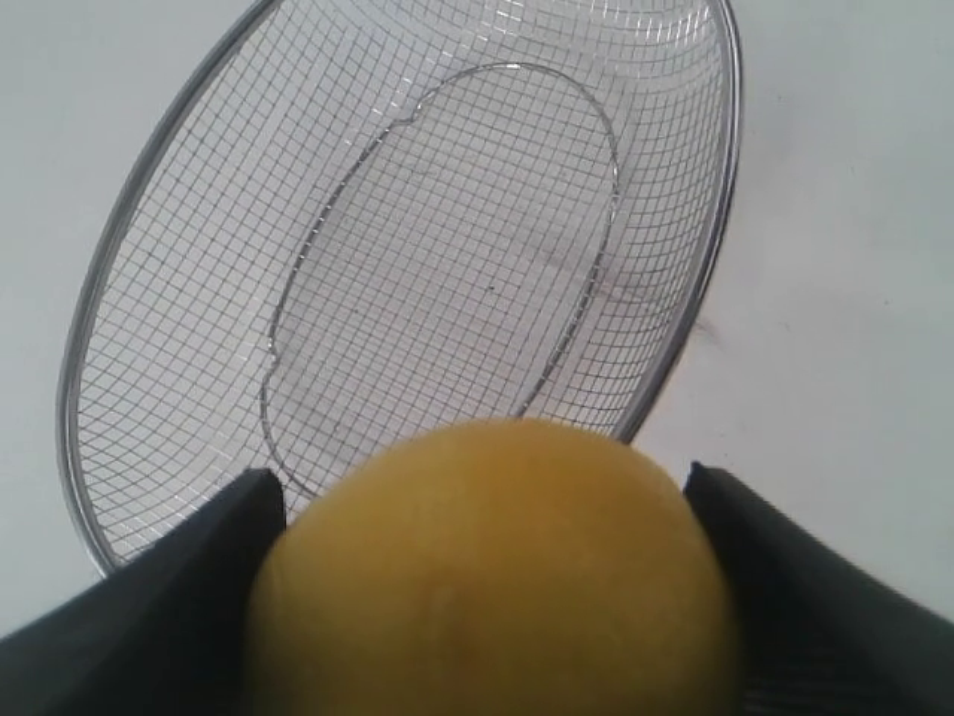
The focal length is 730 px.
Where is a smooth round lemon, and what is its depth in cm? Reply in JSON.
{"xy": [504, 567], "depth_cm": 8.0}
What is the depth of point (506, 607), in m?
0.08
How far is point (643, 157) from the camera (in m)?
0.31
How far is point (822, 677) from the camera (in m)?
0.08
